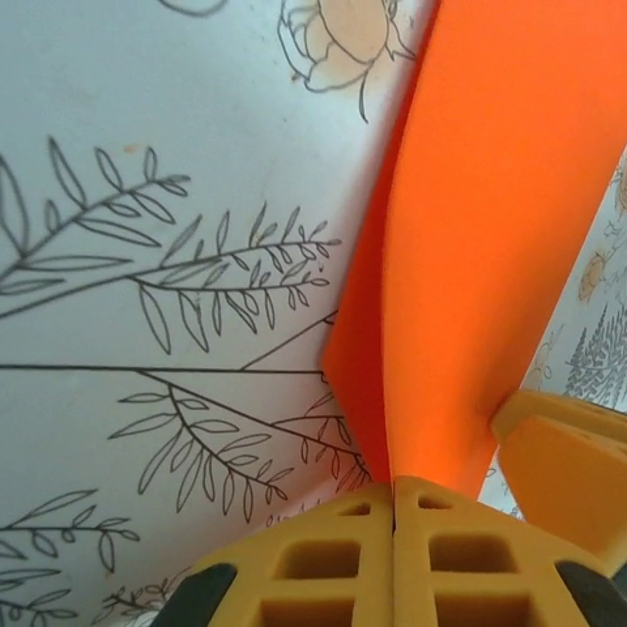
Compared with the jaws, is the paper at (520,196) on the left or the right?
Right
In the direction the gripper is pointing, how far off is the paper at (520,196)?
5.0 centimetres
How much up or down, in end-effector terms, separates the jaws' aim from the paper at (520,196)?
4.5 centimetres up
